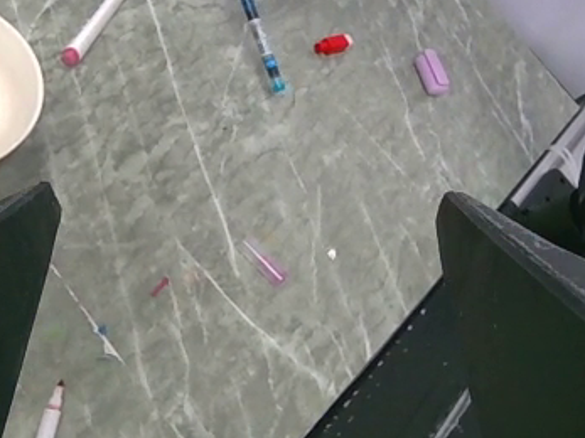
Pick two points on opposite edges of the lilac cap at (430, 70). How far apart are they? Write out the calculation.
Actual size: about 4.7 cm
Endpoints: (423, 52), (441, 95)
Size in pixels = sqrt((441 - 423)^2 + (95 - 52)^2) = 47 px
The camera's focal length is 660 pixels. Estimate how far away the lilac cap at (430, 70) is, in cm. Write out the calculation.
Depth = focal length * actual size / size in pixels = 660 * 4.7 / 47 = 66.0 cm
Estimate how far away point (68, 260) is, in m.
0.40
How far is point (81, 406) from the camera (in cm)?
36.0
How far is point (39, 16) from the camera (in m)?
0.47
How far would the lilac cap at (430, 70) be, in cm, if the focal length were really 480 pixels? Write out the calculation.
Depth = focal length * actual size / size in pixels = 480 * 4.7 / 47 = 48.0 cm
